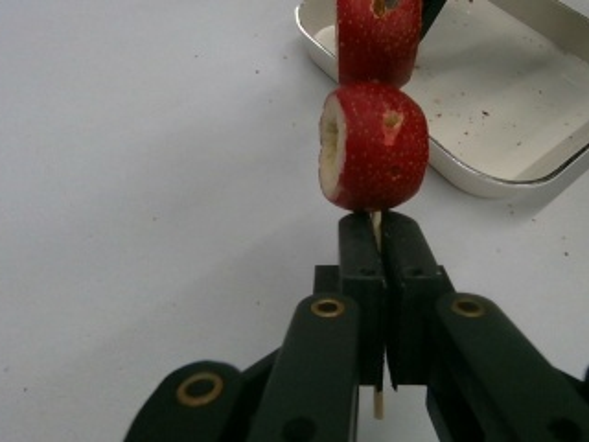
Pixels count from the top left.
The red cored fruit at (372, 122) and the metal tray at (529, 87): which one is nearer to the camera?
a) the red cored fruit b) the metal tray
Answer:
a
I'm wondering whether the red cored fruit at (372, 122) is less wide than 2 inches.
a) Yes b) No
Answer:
a
